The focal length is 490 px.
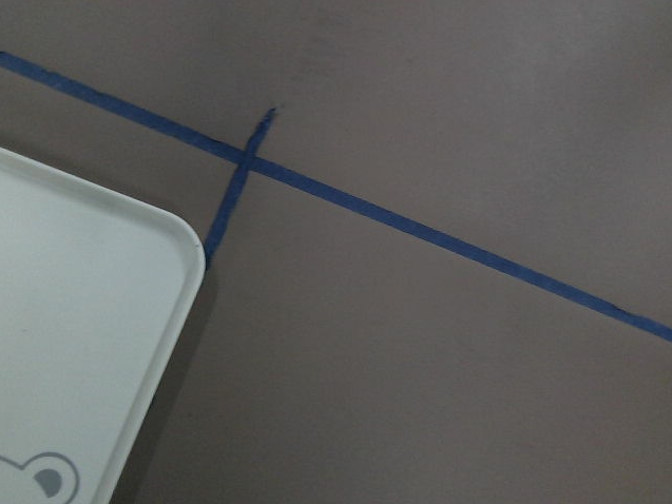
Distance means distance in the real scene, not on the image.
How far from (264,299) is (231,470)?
0.11 meters

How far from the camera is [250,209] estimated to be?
32.2 cm

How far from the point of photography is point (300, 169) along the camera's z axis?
33.0cm

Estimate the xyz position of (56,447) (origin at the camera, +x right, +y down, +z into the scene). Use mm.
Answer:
(-166, 116, 289)

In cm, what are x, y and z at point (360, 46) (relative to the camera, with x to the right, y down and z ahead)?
(1.7, -14.3, 34.3)

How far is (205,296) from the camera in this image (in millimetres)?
313

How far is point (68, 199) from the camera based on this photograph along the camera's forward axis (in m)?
0.30

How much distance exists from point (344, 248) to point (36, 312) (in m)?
0.19

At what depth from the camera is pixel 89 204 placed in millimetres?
301

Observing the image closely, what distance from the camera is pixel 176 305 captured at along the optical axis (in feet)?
1.00

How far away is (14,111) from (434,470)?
355 millimetres

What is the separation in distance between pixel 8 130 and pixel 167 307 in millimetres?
144

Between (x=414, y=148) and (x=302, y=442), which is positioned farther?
(x=414, y=148)

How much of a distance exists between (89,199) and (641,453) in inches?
16.80

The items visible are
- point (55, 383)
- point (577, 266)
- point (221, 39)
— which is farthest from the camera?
point (577, 266)

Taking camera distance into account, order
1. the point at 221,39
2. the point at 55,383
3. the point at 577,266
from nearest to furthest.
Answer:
the point at 55,383 < the point at 221,39 < the point at 577,266

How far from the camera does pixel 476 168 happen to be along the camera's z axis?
0.35m

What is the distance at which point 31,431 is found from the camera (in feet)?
0.94

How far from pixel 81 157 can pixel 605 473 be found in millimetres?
422

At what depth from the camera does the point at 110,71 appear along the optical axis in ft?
1.02

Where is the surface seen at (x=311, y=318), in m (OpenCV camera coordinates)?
(-0.016, 0.044, 0.325)
